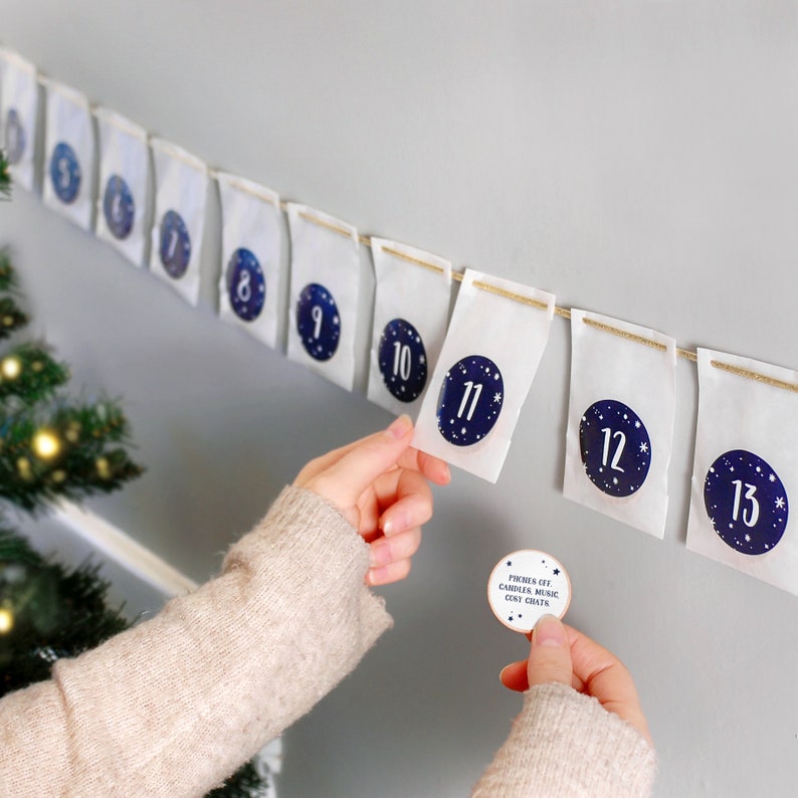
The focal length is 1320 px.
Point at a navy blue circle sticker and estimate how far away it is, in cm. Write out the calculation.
Pixel: (746, 502)
Edges: (727, 451), (764, 553)
Apparent size = √((764 − 727)² + (553 − 451)²) = 109 px
Physical size ≈ 4.9 cm
Distance from the camera = focal length × physical size ÷ apparent size = 1320 × 4.9 ÷ 109 = 59.3 cm
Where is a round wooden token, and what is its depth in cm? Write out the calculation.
Pixel: (528, 589)
Edges: (490, 607), (566, 572)
Apparent size = √((566 − 490)² + (607 − 572)²) = 84 px
Physical size ≈ 4.0 cm
Distance from the camera = focal length × physical size ÷ apparent size = 1320 × 4.0 ÷ 84 = 62.9 cm
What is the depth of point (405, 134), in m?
0.701
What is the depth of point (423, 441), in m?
0.725
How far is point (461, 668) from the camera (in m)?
0.787
